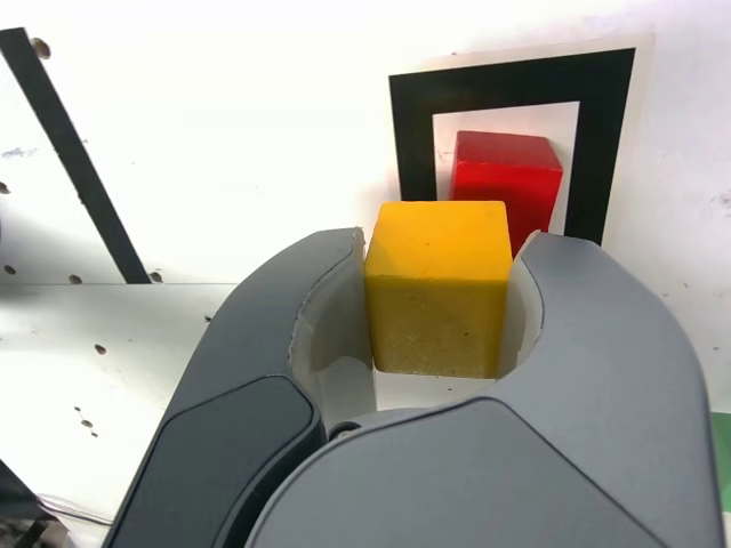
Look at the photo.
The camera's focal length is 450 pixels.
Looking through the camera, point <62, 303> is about 32.0cm away.
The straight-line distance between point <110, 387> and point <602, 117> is 39.7cm.
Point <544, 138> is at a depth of 19.4cm.
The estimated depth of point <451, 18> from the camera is 17.8cm.
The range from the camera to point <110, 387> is 37.0cm.
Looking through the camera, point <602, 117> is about 18.8cm away.
